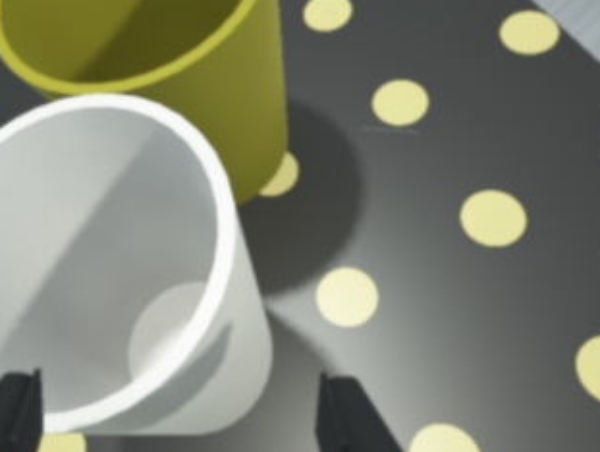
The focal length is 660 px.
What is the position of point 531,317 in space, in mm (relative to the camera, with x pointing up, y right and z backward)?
(-25, 66, -210)

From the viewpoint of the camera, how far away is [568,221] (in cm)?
21.9

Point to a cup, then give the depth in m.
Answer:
(93, 275), 0.192 m

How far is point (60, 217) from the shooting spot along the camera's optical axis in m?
0.169

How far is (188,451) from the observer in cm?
20.7

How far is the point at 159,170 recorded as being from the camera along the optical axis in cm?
16.2

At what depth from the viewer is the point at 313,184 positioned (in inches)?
9.28

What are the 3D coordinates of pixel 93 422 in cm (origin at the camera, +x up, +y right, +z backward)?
(-3.4, -3.6, -11.5)

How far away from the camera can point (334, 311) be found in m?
0.218

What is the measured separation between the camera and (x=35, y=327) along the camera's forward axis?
168 millimetres

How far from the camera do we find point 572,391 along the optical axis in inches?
7.92
